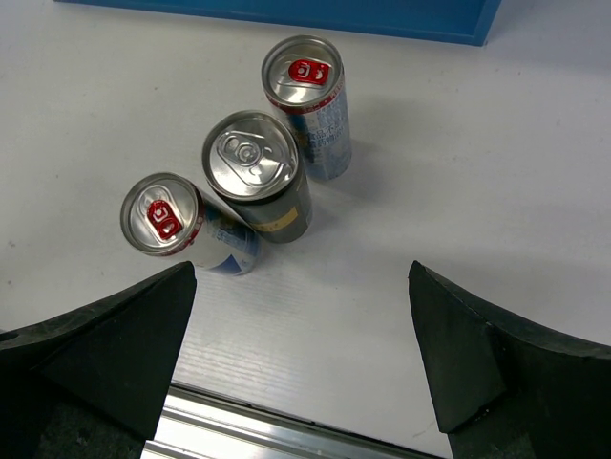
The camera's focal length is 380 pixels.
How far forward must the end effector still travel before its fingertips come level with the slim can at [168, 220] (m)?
Approx. 0.065m

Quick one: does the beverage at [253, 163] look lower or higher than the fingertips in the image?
Higher

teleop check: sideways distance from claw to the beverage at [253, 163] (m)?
Left by 0.028m

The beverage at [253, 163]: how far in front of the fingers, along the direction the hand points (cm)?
Approx. 7.9cm

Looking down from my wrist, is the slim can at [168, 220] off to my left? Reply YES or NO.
YES

